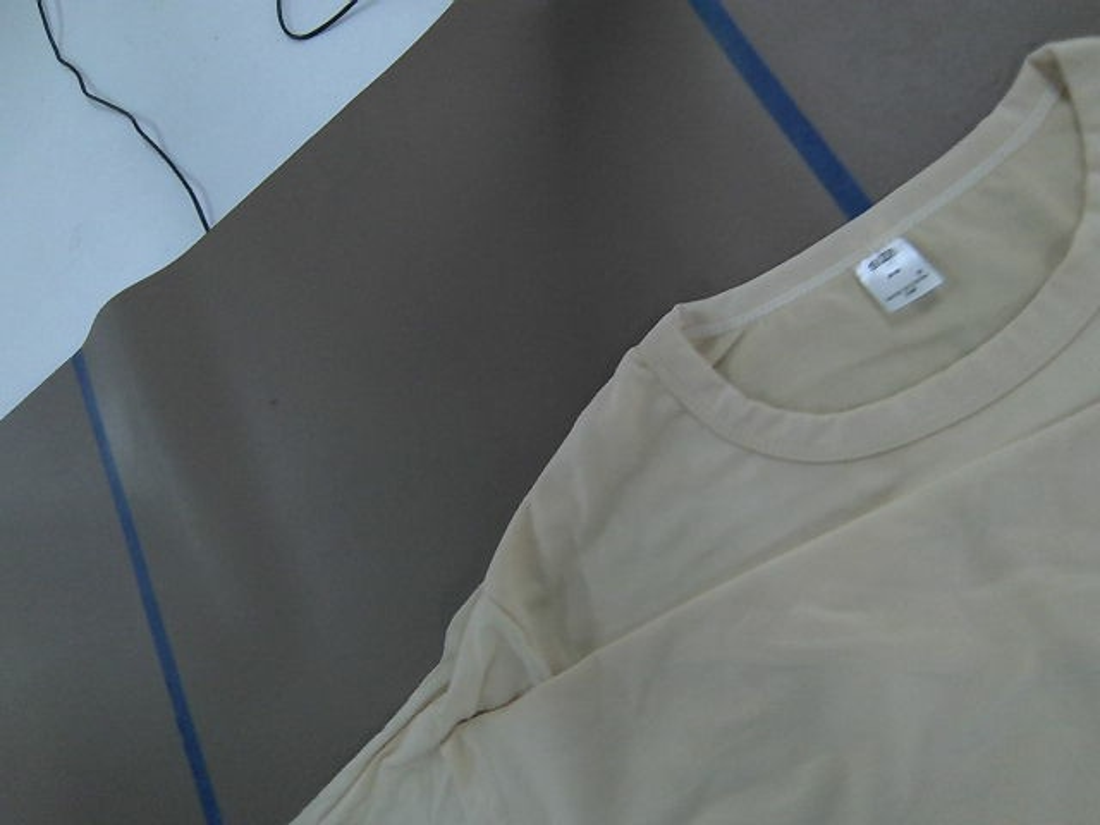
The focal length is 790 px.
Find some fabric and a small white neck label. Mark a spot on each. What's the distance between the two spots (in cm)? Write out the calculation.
Fabric: at (788, 592), depth ~ 28.7 cm
Small white neck label: at (896, 274), depth ~ 29.0 cm
Gap across the image ~ 12.2 cm
Depth gap = 29.0 - 28.7 = 0.3 cm
Distance = sqrt(gap across the image**2 + depth gap**2) = sqrt(12.2**2 + 0.3**2) = 12.2 cm
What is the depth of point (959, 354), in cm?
28.0
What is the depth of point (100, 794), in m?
0.42
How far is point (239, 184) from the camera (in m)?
0.60
